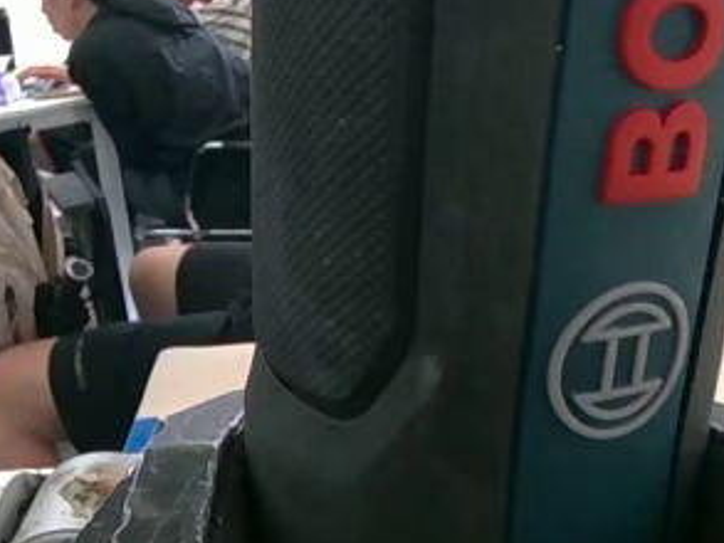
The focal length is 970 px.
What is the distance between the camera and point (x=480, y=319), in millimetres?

59 millimetres

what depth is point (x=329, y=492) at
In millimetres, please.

67 millimetres

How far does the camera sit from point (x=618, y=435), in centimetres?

6.4 centimetres

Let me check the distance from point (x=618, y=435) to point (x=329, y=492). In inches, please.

0.8 inches

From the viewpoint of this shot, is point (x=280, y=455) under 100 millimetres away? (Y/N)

Y

